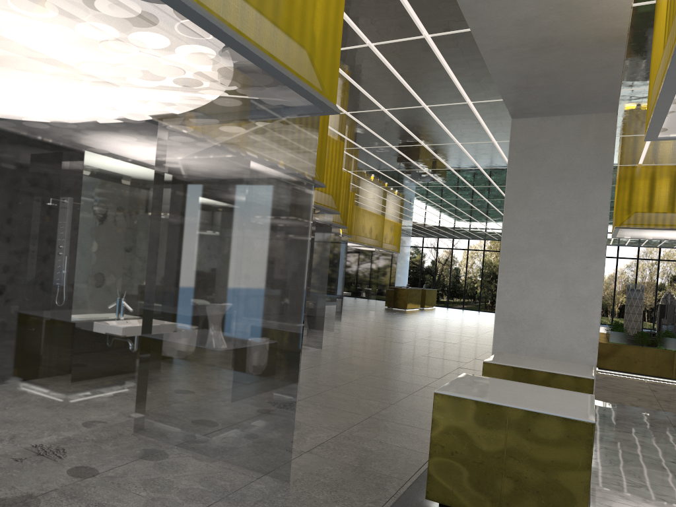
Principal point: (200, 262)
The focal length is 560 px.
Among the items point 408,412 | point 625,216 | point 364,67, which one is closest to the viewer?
point 408,412

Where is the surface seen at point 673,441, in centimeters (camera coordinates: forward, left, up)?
(889, -745, -284)

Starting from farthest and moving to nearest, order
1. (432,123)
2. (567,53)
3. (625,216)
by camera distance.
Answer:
(625,216)
(432,123)
(567,53)

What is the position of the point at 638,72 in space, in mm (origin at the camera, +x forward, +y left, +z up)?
(9218, -7160, 3105)

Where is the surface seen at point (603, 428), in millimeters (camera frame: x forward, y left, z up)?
(9359, -6667, -2769)

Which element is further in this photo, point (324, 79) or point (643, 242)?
point (643, 242)

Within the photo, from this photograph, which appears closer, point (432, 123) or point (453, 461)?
point (453, 461)

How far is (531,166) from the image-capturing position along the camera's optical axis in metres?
10.4

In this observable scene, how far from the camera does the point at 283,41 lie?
4817mm

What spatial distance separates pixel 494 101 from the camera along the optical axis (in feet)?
37.1

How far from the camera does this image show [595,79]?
27.1 feet

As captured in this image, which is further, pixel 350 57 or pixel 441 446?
pixel 350 57

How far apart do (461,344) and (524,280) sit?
431 inches

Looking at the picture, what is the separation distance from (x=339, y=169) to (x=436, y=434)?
37.2 ft

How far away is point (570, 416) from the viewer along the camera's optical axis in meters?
4.82

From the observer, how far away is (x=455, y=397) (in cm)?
535

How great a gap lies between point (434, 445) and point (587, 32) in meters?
5.32

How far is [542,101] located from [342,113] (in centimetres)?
447

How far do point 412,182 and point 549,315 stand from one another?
487 inches

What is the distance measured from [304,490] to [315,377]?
613 centimetres

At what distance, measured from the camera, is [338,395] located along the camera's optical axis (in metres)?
10.2

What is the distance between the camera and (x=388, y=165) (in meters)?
18.7

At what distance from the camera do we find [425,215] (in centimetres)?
3239
